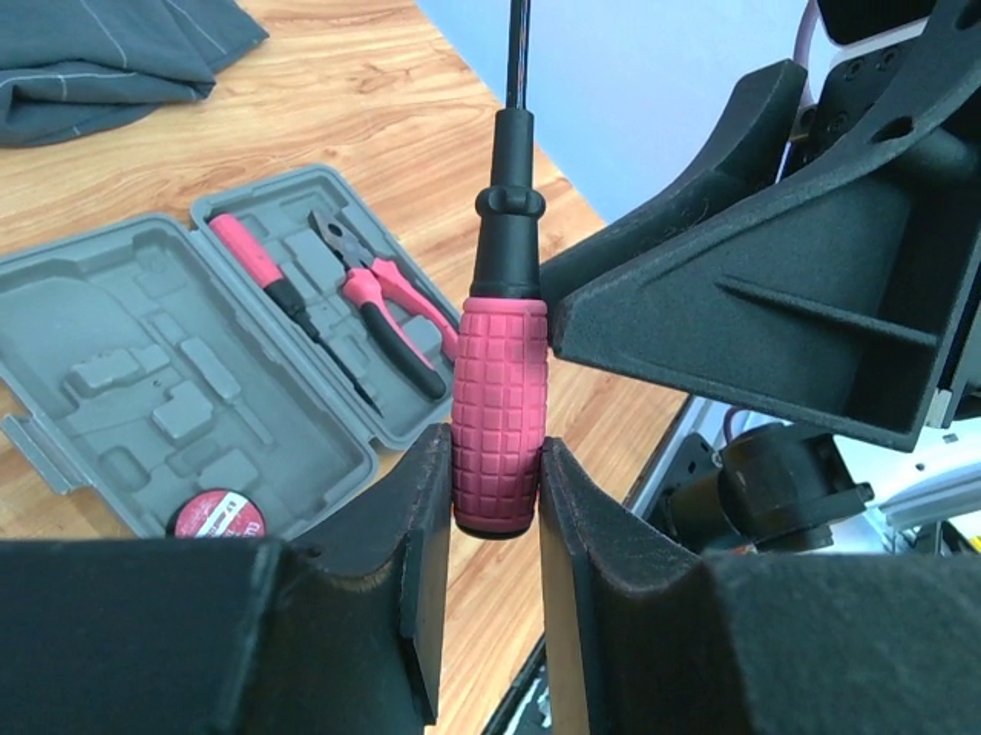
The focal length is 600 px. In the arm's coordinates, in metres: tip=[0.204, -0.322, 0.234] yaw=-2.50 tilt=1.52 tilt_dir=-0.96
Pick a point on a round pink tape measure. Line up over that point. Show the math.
Round pink tape measure: at (212, 513)
Going straight down, the gripper lands at: (496, 447)
Gap right in the image ≈ -0.044 m
Gap up in the image ≈ 0.042 m, after correcting for the viewing angle (in raw pixels, the point is below the landing spot)
Image right, in the arm's axes = (cos(yaw), sin(yaw)) = (cos(-2.50), sin(-2.50)) = (-0.801, -0.598)
Image up, in the arm's axes = (-sin(yaw), cos(yaw)) = (0.598, -0.801)
Move = gap right × image right + gap up × image up = -0.044 × (-0.801, -0.598) + 0.042 × (0.598, -0.801) = (0.060, -0.007) m
Goal = tip + move = (0.204, -0.322) + (0.060, -0.007) = (0.264, -0.329) m
Distance to move = √(0.060² + (-0.007)²) = 0.060 m
Lined up before moving (within 0.02 m)? 0.060 ≥ 0.02, so no
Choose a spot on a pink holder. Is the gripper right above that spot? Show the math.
Pink holder: at (501, 360)
Going straight down, the gripper lands at: (496, 447)
Gap right in the image ≈ -0.015 m
Gap up in the image ≈ 0.005 m
Image right, in the arm's axes = (cos(yaw), sin(yaw)) = (cos(-2.50), sin(-2.50)) = (-0.801, -0.598)
Image up, in the arm's axes = (-sin(yaw), cos(yaw)) = (0.598, -0.801)
Move = gap right × image right + gap up × image up = -0.015 × (-0.801, -0.598) + 0.005 × (0.598, -0.801) = (0.015, 0.005) m
Goal = tip + move = (0.204, -0.322) + (0.015, 0.005) = (0.219, -0.317) m
Distance to move = √(0.015² + 0.005²) = 0.016 m
Lined up (within 0.02 m)? 0.016 < 0.02, so yes
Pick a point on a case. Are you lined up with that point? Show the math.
Case: at (164, 383)
Going straight down, the gripper lands at: (496, 447)
Gap right in the image ≈ -0.087 m
Gap up in the image ≈ 0.106 m
Image right, in the arm's axes = (cos(yaw), sin(yaw)) = (cos(-2.50), sin(-2.50)) = (-0.801, -0.598)
Image up, in the arm's axes = (-sin(yaw), cos(yaw)) = (0.598, -0.801)
Move = gap right × image right + gap up × image up = -0.087 × (-0.801, -0.598) + 0.106 × (0.598, -0.801) = (0.133, -0.033) m
Goal = tip + move = (0.204, -0.322) + (0.133, -0.033) = (0.337, -0.355) m
Distance to move = √(0.133² + (-0.033)²) = 0.137 m
Lined up (within 0.02 m)? 0.137 ≥ 0.02, so no
